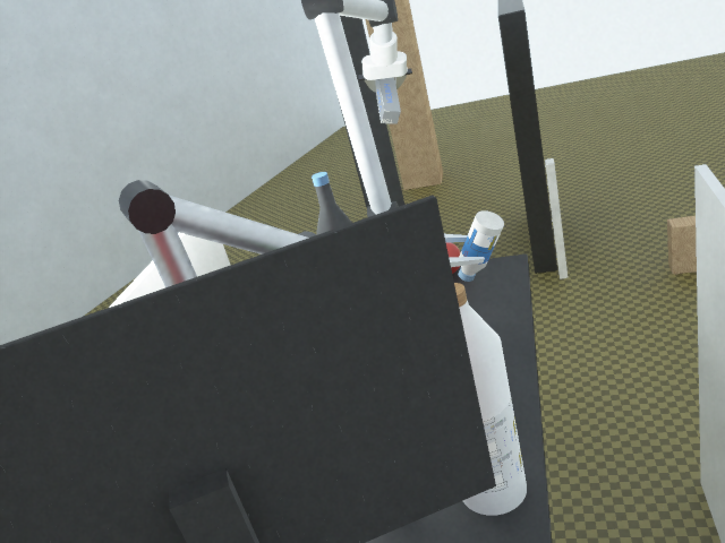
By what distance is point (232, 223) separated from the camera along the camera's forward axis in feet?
3.139

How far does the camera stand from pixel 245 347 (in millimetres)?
584

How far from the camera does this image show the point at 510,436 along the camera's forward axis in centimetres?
80.9

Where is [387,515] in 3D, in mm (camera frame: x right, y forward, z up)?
(27, 707, -258)

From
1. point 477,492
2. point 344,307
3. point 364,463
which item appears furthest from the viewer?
point 477,492

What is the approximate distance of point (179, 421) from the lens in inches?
23.34

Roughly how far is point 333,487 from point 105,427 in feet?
0.755

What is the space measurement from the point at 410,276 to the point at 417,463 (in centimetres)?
21.3

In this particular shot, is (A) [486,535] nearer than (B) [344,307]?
No

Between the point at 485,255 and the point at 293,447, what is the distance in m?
0.635

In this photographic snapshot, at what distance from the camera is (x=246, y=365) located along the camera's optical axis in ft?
1.939

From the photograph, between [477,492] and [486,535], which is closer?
[477,492]

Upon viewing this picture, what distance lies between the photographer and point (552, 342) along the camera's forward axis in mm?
2323

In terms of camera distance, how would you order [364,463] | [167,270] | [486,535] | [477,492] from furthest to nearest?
[167,270] → [486,535] → [477,492] → [364,463]

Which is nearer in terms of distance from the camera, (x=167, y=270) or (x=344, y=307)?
(x=344, y=307)

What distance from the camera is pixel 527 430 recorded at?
3.176 feet

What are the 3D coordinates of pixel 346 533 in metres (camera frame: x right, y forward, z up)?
(-0.017, 0.699, -0.275)

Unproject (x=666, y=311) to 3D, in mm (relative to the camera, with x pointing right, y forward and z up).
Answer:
(1056, 2319, -140)

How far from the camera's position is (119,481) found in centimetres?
59.8

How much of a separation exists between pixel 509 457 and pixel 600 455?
3.765ft

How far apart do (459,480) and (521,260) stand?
0.773m

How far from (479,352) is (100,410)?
1.307ft

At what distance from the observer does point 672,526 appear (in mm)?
1582
